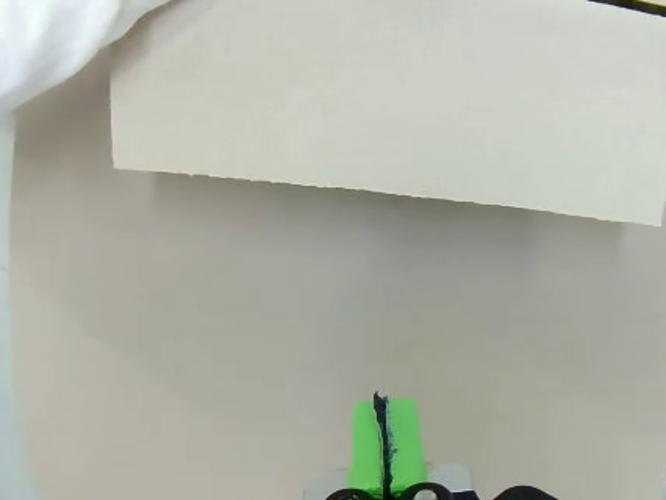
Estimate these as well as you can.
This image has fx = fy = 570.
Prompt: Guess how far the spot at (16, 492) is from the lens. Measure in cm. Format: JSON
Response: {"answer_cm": 160.9}

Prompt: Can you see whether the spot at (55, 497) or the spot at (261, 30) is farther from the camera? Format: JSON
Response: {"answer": "spot at (55, 497)"}

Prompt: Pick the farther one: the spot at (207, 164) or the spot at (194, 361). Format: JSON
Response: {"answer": "spot at (194, 361)"}

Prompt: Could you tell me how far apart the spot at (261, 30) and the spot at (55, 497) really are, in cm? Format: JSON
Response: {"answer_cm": 48.5}

